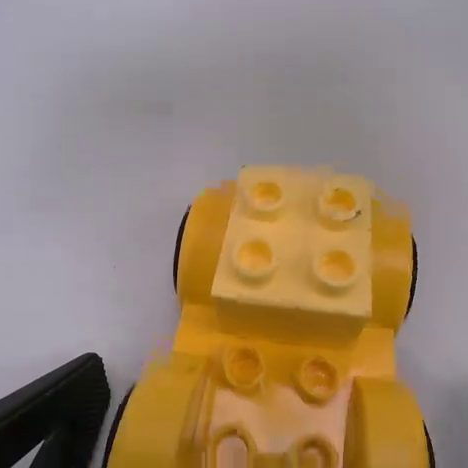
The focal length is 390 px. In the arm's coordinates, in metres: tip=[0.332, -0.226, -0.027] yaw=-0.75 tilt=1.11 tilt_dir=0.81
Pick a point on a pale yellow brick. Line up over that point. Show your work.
Pale yellow brick: pixel (293, 243)
Going straight down, the gripper lands at: (295, 373)
Error right in the image ~ 0.000 m
Error up in the image ~ 0.016 m
Image right, in the arm's axes = (cos(yaw), sin(yaw)) = (cos(-0.75), sin(-0.75)) = (0.732, -0.682)
Image up, in the arm's axes = (-sin(yaw), cos(yaw)) = (0.682, 0.732)
Move = error right * image right + error up * image up = 0.000 * (0.732, -0.682) + 0.016 * (0.682, 0.732) = (0.011, 0.012) m
Target = tip + move = (0.332, -0.226) + (0.011, 0.012) = (0.343, -0.214) m
Distance to move = sqrt(0.011**2 + 0.012**2) = 0.016 m
Already lined up (within 0.02 m)? 0.016 < 0.02, so yes
